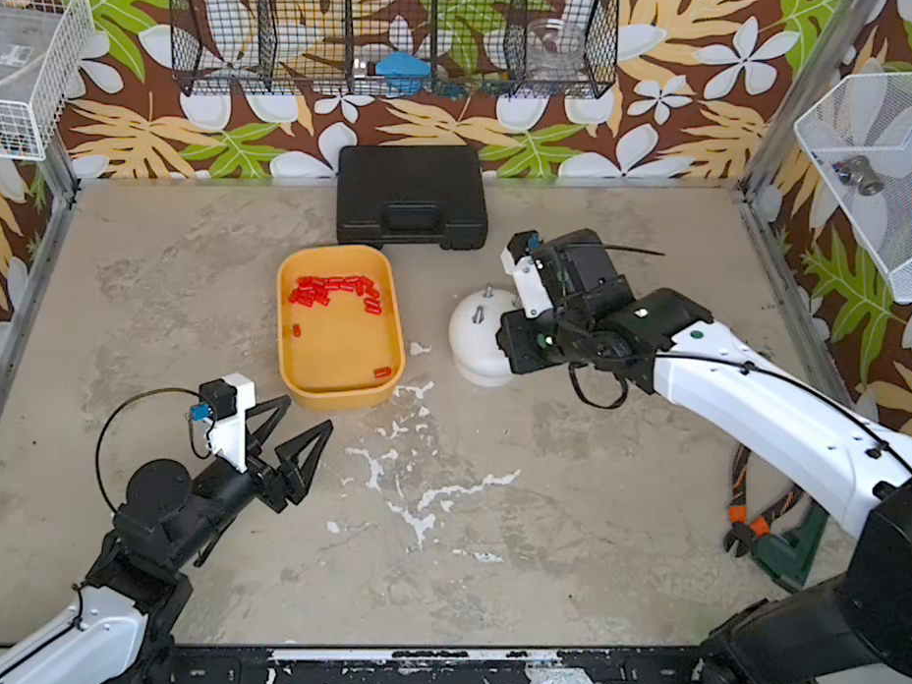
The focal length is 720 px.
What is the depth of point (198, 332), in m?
1.05
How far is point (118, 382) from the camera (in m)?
0.99
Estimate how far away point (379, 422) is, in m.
0.96
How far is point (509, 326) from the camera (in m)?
0.76
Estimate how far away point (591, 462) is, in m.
0.92
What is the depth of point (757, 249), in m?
1.18
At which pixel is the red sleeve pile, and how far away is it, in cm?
(314, 289), 108.1 cm
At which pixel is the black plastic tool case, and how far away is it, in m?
(387, 193), 1.162 m
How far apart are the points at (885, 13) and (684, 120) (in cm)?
29.3
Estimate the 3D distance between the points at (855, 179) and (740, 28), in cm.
29.7
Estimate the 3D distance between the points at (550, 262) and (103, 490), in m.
0.44
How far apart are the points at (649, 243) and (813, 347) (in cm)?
28.0
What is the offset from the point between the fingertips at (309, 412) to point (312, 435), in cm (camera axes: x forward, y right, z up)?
-5.1, 0.8, -1.3
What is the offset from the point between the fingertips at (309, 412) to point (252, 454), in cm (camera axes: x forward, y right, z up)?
-6.6, -5.2, -2.9
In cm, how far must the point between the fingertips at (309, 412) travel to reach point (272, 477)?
10.3
